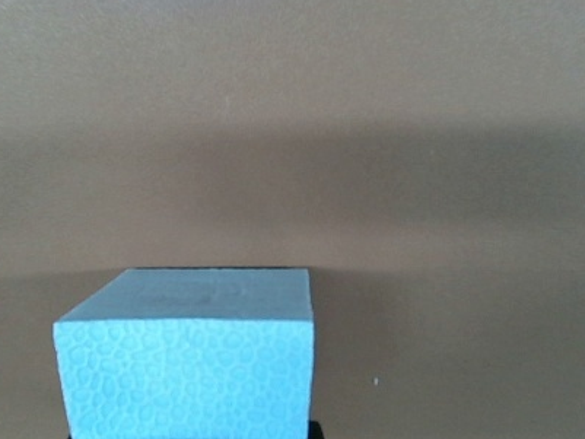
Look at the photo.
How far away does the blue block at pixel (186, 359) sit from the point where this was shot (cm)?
around 12.6 centimeters
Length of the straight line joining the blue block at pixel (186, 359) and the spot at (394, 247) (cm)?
around 8.7 centimeters
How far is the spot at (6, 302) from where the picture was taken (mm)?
around 186 millimeters
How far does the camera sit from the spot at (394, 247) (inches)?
around 7.4 inches
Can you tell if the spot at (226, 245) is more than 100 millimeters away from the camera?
yes
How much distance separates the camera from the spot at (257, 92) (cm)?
around 17.3 centimeters
